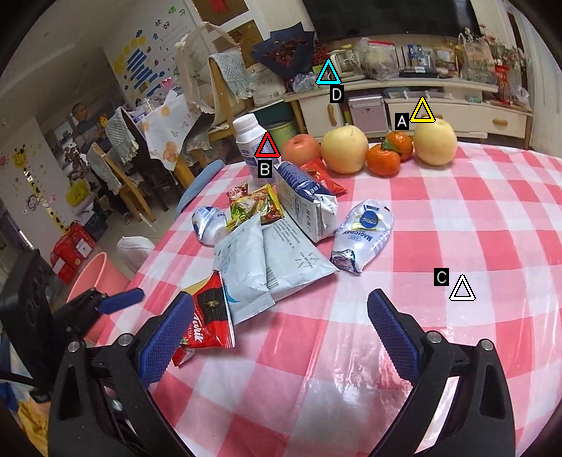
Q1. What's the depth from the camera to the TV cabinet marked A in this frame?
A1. 92.3 centimeters.

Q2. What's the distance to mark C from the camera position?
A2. 14.8 centimeters.

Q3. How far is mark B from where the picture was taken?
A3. 34.6 centimeters.

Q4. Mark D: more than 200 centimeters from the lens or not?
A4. No.

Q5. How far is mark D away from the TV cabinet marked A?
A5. 64.1 centimeters.

